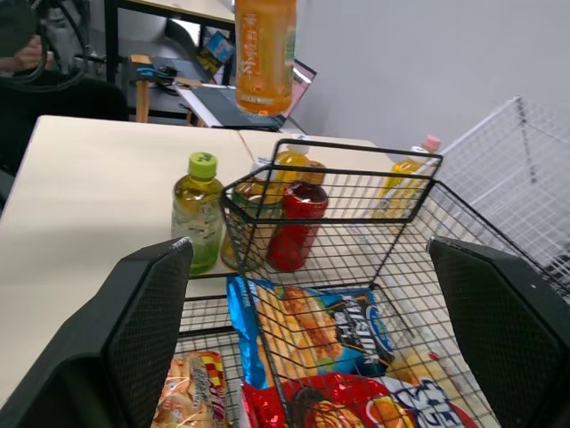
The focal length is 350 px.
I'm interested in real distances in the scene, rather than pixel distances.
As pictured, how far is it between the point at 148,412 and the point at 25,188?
20.74 inches

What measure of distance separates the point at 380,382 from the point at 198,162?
25.8 centimetres

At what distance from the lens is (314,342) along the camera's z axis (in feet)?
0.970

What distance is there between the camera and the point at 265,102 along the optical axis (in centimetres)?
33.9

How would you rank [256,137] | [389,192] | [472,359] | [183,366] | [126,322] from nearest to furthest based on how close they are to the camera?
[126,322], [472,359], [183,366], [389,192], [256,137]

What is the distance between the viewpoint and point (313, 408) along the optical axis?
0.823ft

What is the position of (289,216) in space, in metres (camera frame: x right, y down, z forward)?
(0.001, 0.000, 0.408)

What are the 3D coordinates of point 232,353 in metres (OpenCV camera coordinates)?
(-0.057, 0.140, 0.354)

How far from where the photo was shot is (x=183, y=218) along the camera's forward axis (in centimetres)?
37.1

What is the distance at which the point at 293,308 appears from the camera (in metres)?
0.313

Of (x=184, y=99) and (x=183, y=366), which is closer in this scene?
(x=183, y=366)

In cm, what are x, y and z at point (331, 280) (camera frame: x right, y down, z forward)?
(5.9, 8.7, 47.1)

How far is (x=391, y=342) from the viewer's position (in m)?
0.342

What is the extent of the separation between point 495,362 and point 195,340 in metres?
0.330

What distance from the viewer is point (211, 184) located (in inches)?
14.65

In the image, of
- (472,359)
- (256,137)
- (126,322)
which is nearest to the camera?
(126,322)

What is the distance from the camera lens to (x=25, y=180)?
483 millimetres

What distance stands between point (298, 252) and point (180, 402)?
23.1 centimetres

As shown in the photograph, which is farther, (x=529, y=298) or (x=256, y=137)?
(x=256, y=137)

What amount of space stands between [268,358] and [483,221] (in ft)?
0.757

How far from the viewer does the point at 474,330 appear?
8.0 cm

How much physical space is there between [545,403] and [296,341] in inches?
9.70

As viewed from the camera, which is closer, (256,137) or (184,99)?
(256,137)
